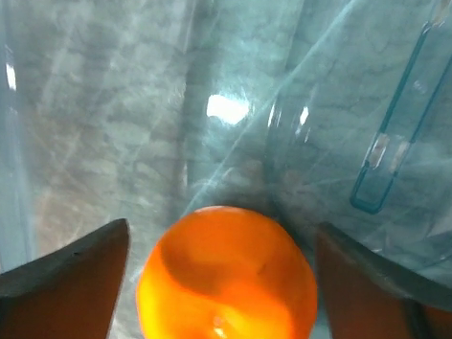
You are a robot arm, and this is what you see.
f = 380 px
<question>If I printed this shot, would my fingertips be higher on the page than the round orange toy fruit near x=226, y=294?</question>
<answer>Yes.</answer>
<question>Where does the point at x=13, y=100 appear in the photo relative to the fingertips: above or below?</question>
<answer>Above.</answer>
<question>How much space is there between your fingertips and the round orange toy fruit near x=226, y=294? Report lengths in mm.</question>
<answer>25 mm.</answer>
